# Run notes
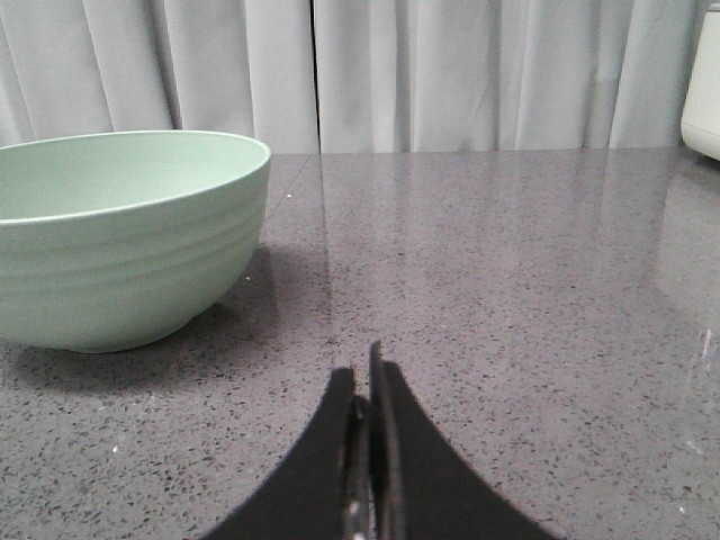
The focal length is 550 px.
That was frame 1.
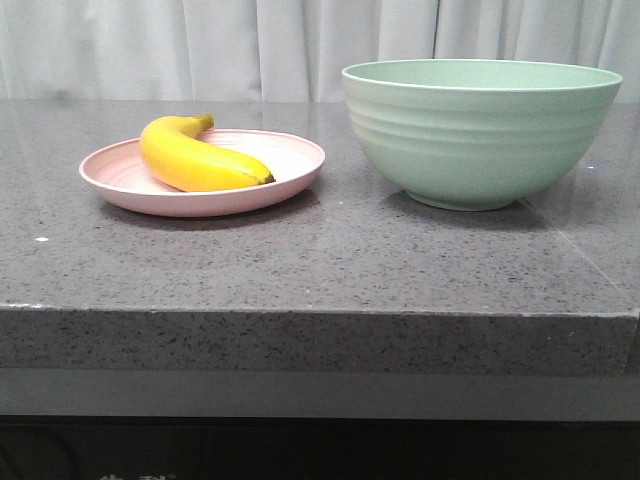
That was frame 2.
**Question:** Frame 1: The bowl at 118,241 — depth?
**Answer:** The depth is 234 millimeters.

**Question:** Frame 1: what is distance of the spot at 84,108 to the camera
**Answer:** Roughly 758 millimeters from the viewpoint.

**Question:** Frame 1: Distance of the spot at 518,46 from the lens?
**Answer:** About 667 millimeters from the camera.

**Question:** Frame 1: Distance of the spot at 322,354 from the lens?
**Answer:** Somewhere near 295 millimeters.

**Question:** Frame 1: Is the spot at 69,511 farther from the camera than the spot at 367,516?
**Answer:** yes

